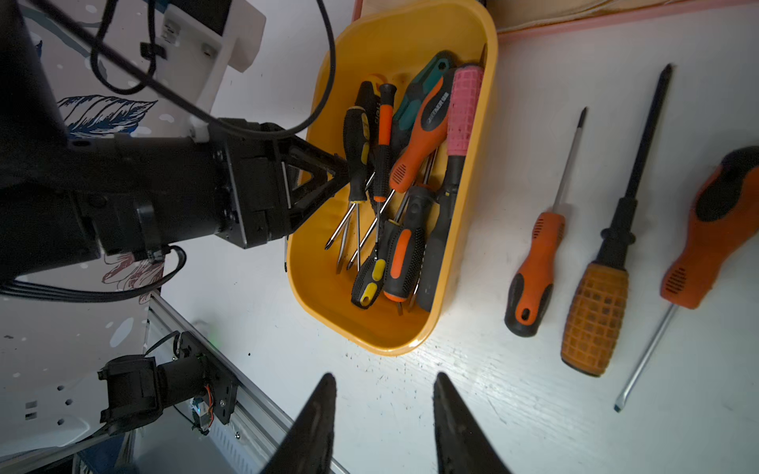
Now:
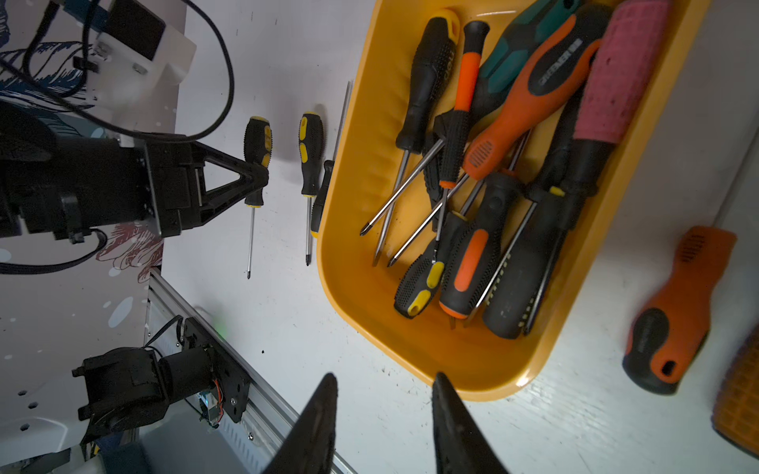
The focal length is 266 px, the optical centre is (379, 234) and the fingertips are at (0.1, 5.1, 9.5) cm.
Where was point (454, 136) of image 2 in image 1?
[380, 163]
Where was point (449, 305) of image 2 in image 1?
[389, 291]
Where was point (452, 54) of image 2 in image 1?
[378, 105]
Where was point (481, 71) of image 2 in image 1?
[394, 117]
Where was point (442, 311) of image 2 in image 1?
[386, 298]
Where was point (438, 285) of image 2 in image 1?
[382, 278]
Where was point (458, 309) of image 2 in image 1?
[396, 294]
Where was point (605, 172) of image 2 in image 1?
[463, 175]
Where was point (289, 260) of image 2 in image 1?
[272, 271]
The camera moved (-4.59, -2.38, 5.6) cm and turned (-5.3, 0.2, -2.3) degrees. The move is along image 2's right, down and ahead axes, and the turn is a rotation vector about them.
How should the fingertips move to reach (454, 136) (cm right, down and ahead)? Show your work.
In image 1: (380, 163)
Lens distortion: small
Corrected for the turn = (380, 163) rotated by (5.3, -0.2, 2.3) degrees = (383, 136)
Disparity in x = 383 − 454 = -71 px
Pixels from centre = 383 − 379 = 4 px
Depth = (focal length × move right − pixels from centre × move ahead) ÷ disparity = (266 × (-4.59) − 4 × 5.6) ÷ (-71) = (-1220.94 − 22.4) ÷ (-71) = -1243.34 ÷ (-71) = 17.5 cm
Right of the camera ≈ 4.9 cm
Down from the camera ≈ -6.0 cm
From the fingertips = (right, down, depth) − fingertips = (4.9, -6.0, 17.5) − (0.1, 5.1, 9.5) = (4.8, -11.1, 8.0) cm
Between the fingers? no
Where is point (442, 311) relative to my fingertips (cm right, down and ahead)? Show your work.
In image 1: (386, 298)
Lens distortion: small
Corrected for the turn = (386, 298) rotated by (5.3, -0.2, 2.3) degrees = (383, 273)
Disparity in x = 383 − 442 = -59 px
Pixels from centre = 383 − 379 = 4 px
Depth = (focal length × move right − pixels from centre × move ahead) ÷ disparity = (266 × (-4.59) − 4 × 5.6) ÷ (-59) = (-1220.94 − 22.4) ÷ (-59) = -1243.34 ÷ (-59) = 21.1 cm
Right of the camera ≈ 5.0 cm
Down from the camera ≈ 5.7 cm
From the fingertips = (right, down, depth) − fingertips = (5.0, 5.7, 21.1) − (0.1, 5.1, 9.5) = (4.9, 0.6, 11.6) cm
Between the fingers? no
